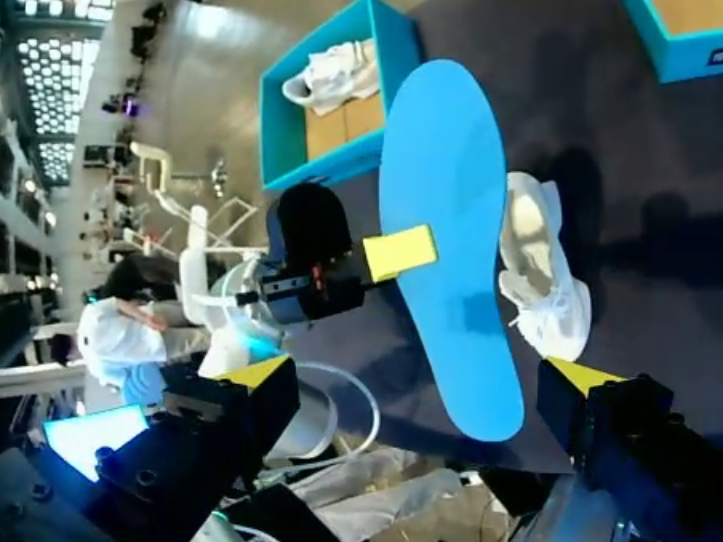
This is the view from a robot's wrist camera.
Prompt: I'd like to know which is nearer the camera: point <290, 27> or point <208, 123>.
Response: Point <290, 27>

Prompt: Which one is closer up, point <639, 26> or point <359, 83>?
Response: Point <639, 26>

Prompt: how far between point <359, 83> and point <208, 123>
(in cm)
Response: 334.5 cm

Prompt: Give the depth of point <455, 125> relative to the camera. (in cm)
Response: 17.1 cm

